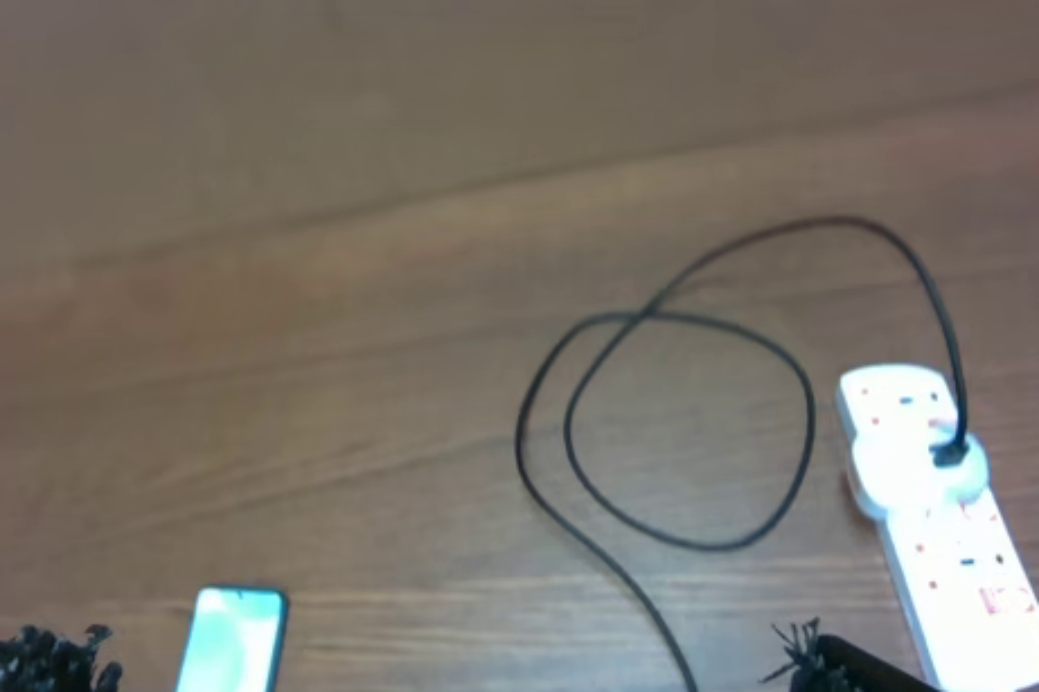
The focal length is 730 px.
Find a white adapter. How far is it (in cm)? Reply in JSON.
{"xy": [958, 575], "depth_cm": 42.2}
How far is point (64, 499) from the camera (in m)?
0.647
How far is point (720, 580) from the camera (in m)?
0.479
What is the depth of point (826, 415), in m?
0.509
